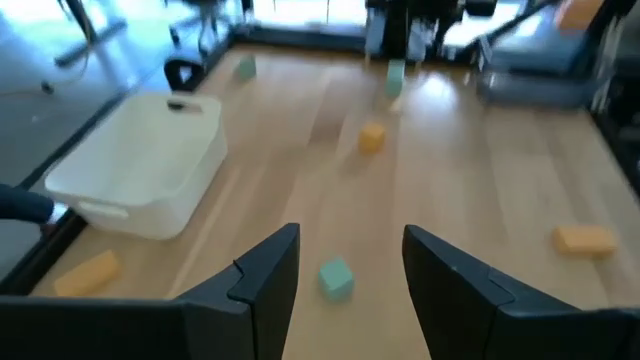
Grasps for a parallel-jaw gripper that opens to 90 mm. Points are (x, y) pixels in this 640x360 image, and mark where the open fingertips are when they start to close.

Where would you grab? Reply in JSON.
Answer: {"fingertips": [[353, 139], [390, 143]]}

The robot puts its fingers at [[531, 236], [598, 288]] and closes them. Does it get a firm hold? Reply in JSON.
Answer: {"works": false, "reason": "misses"}

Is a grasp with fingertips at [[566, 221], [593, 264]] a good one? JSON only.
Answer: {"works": true}

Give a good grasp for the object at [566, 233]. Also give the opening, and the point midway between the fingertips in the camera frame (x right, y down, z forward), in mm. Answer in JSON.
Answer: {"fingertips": [[572, 224], [594, 260]], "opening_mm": 51, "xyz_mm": [320, 72, 393]}

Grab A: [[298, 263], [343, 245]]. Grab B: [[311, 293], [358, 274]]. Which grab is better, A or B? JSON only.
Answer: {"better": "B", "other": "misses"}

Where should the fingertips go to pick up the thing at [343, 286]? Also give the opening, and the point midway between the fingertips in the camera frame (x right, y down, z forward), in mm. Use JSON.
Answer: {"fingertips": [[314, 294], [355, 272]], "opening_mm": 52, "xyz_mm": [13, 109, 355]}

